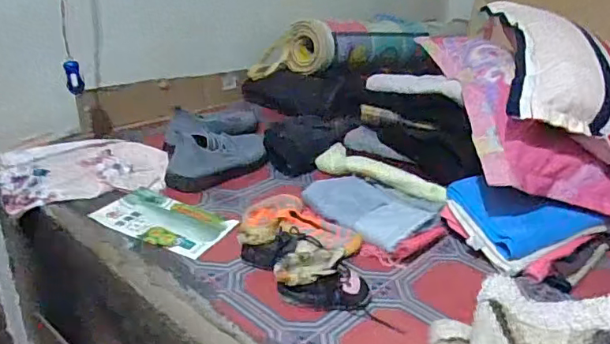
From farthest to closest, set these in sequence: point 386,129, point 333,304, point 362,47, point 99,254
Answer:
point 362,47 → point 386,129 → point 99,254 → point 333,304

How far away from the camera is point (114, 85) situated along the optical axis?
3.836 feet

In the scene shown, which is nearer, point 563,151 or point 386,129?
point 563,151

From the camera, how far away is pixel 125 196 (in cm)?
89.3

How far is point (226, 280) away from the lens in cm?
71.6

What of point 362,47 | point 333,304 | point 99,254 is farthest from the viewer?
point 362,47

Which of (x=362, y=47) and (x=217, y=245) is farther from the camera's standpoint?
(x=362, y=47)

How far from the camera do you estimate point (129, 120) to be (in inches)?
48.22

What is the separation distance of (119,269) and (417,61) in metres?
1.114

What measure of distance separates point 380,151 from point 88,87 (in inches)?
24.92

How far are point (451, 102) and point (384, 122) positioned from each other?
0.140 m

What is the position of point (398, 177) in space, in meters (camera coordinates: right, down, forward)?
(0.180, 0.010, 1.008)

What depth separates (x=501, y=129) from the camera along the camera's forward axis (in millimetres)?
831

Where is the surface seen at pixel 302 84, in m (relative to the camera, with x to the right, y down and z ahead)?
(-0.006, -0.228, 1.378)

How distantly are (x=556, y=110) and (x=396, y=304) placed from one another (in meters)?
0.347

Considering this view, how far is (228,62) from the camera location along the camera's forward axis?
1381 mm

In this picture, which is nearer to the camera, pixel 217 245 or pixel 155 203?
pixel 217 245

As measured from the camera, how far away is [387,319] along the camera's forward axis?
66.7 cm

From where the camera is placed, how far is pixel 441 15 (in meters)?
2.194

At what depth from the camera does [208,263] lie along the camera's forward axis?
747mm

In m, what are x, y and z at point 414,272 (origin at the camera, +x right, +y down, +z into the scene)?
(0.163, 0.149, 0.781)

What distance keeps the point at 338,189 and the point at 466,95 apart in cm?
27.2

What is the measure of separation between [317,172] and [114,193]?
38.7 cm
